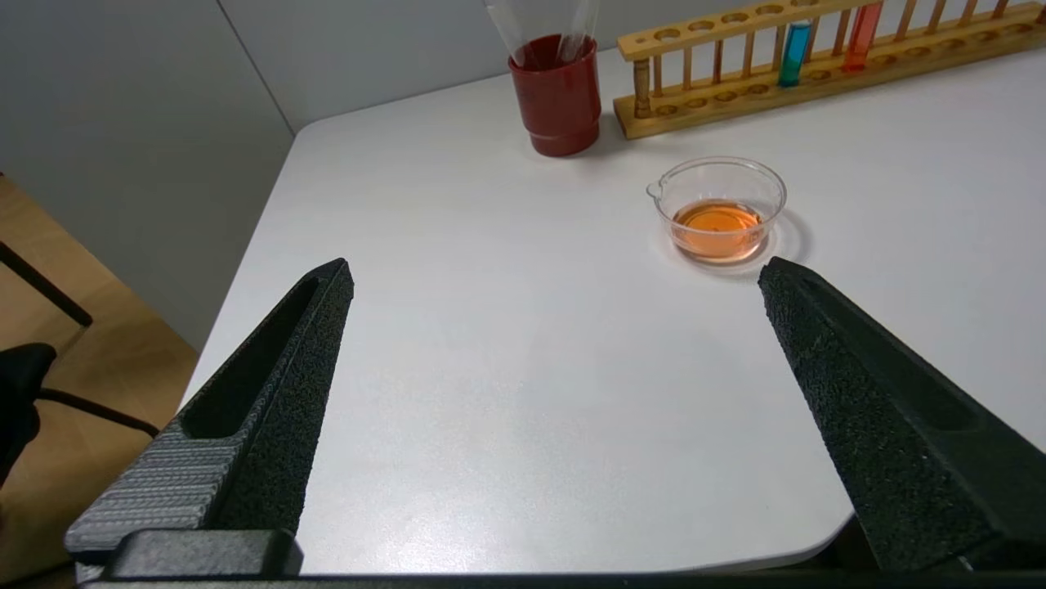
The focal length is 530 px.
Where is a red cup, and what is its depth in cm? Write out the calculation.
Position in the image: (557, 88)
Edges: (550, 35), (560, 155)
Size in the image = sqrt((560 - 550)^2 + (155 - 35)^2) = 120 px
Real size ≈ 11.5 cm
Depth = focal length * real size / size in the image = 530 * 11.5 / 120 = 50.8 cm
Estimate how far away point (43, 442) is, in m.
1.518
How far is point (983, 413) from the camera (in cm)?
7.5
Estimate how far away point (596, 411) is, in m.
0.315
